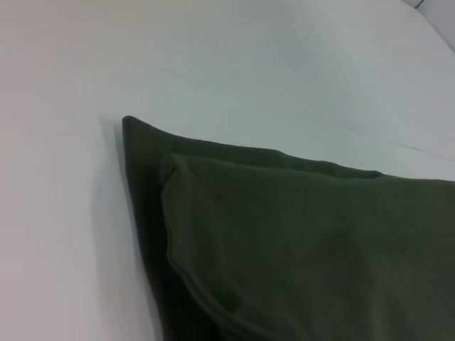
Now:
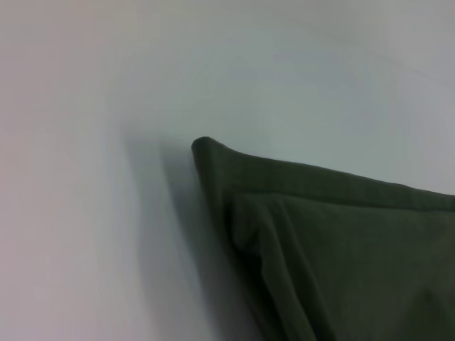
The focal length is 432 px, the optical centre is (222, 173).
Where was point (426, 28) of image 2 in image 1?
[411, 103]
